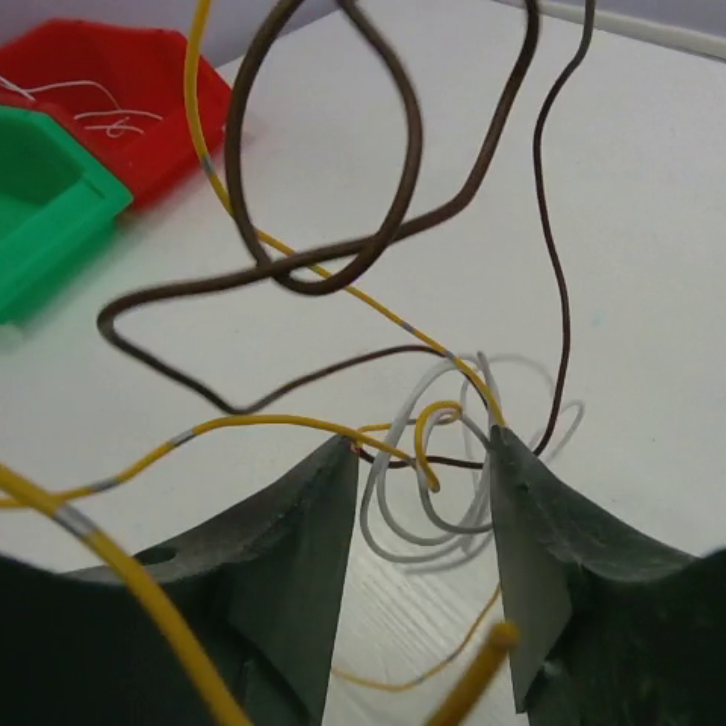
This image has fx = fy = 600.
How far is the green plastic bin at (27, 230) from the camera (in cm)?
37.3
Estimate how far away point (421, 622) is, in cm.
22.9
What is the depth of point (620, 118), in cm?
43.4
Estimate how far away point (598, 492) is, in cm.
25.4
